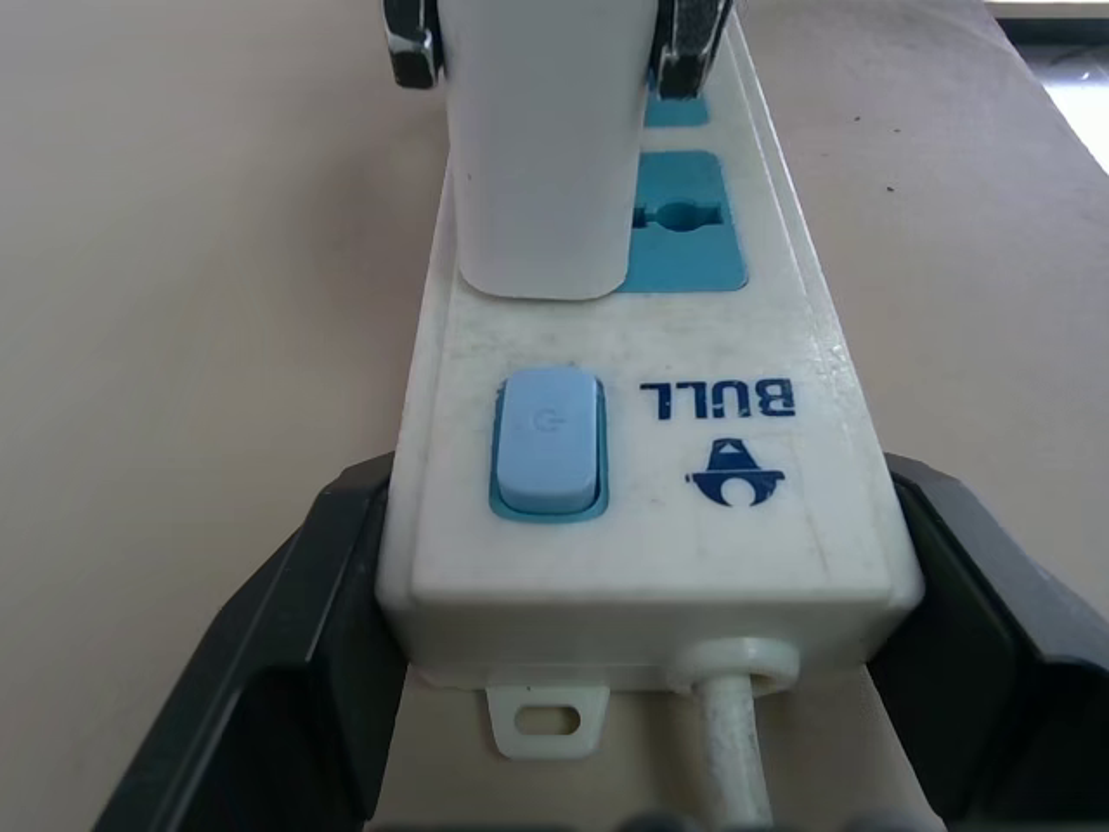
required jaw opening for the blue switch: 13 mm
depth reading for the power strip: 74 mm
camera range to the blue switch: 76 mm
